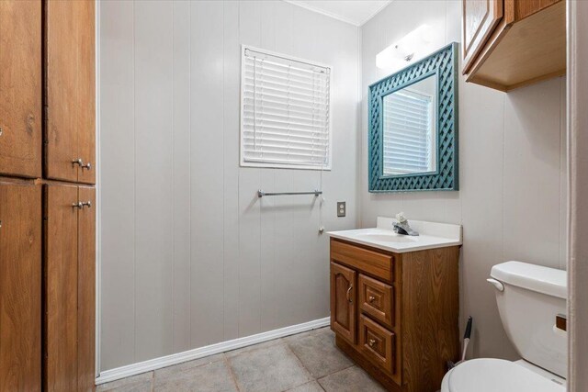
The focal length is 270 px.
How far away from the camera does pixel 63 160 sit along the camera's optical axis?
0.90 meters

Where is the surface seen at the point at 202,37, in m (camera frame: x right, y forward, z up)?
(-0.59, 1.79, 1.03)

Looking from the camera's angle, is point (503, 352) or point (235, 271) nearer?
point (503, 352)

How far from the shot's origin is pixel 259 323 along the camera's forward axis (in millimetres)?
1981

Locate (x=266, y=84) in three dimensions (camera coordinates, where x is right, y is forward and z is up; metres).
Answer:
(-0.20, 1.99, 0.81)

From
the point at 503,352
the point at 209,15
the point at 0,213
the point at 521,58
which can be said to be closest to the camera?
the point at 0,213

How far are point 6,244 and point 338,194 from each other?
1.94 meters

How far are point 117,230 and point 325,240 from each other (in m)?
1.44

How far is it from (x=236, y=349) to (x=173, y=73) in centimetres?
185

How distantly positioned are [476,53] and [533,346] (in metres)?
1.17

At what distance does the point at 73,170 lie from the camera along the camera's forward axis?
1.00m

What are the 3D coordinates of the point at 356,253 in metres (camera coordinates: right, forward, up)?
(0.37, 1.62, -0.34)

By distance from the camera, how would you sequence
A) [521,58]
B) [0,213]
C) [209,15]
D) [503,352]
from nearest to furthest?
[0,213] → [521,58] → [503,352] → [209,15]

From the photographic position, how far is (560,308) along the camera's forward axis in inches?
39.1

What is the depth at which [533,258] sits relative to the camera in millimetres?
1244

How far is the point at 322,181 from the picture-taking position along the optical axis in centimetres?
220

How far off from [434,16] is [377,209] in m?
1.32

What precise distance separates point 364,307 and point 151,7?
2.18 m

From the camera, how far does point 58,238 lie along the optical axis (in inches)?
34.1

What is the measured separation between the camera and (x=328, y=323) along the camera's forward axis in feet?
7.29

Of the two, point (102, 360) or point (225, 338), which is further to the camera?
point (225, 338)

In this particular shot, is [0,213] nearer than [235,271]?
Yes

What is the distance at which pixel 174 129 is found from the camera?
172 centimetres
